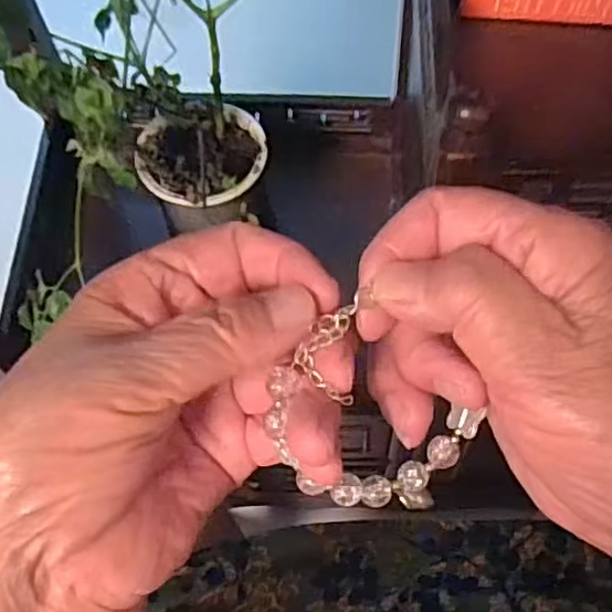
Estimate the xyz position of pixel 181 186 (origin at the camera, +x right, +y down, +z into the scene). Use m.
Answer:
(-0.099, -0.090, 0.592)

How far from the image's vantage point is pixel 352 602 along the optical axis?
470 millimetres

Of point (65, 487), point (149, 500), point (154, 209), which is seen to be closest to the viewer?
point (65, 487)

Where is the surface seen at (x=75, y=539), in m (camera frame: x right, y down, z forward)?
(-0.057, 0.059, 0.168)

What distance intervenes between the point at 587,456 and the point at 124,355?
4.64 inches

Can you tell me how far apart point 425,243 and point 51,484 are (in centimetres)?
11.5

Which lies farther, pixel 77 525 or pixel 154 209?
pixel 154 209

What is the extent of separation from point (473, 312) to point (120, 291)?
0.319 ft

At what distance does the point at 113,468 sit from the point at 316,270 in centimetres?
7.7

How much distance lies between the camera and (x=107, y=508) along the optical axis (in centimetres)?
17.1

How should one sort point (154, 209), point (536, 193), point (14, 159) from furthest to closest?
point (14, 159) → point (154, 209) → point (536, 193)

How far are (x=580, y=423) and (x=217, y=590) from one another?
353 millimetres

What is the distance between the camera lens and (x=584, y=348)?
16.5 cm

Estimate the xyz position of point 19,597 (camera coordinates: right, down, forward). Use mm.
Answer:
(-71, 72, 165)

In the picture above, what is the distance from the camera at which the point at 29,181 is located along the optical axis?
27.68 inches

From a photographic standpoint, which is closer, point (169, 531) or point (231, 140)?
point (169, 531)

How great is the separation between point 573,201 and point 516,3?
0.557 feet

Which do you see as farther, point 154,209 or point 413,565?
point 154,209

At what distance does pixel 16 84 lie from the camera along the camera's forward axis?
469 mm

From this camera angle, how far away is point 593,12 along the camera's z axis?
48.9 centimetres

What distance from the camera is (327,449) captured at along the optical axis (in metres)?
0.17

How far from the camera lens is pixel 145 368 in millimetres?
175

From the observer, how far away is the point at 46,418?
0.538 feet
